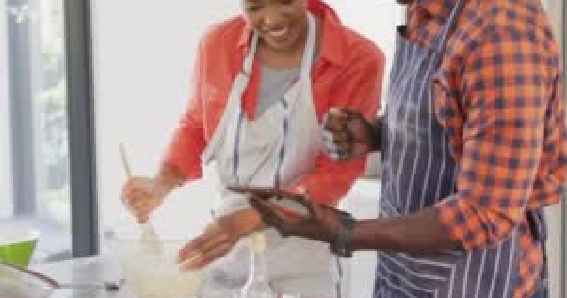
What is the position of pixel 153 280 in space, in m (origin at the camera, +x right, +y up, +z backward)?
(-0.21, -0.21, -2.12)

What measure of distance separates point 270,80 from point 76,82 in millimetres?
2092

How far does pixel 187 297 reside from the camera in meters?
2.15

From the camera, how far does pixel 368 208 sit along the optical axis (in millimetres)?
3835

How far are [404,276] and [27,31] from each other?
2.87 metres

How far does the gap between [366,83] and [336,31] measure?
0.12 metres

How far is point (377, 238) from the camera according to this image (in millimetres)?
1822

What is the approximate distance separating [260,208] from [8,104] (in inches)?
117

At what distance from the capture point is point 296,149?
248 cm

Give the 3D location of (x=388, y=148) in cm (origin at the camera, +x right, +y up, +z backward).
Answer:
(17, 0, -206)

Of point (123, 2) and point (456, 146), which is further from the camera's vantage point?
point (123, 2)

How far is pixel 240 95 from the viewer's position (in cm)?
252

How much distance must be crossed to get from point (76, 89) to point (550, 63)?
2869 mm

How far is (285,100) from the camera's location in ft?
8.14

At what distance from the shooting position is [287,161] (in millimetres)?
2496

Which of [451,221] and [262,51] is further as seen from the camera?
[262,51]

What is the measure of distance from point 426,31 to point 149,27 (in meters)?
2.61

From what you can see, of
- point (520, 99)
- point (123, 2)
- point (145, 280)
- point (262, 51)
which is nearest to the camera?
point (520, 99)

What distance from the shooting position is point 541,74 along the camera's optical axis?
71.3 inches

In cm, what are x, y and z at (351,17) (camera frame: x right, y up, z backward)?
(21, 41, -399)

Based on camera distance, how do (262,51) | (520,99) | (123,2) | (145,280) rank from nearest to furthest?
1. (520,99)
2. (145,280)
3. (262,51)
4. (123,2)

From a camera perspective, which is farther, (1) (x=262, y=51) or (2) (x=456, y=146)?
(1) (x=262, y=51)

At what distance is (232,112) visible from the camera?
2526 mm
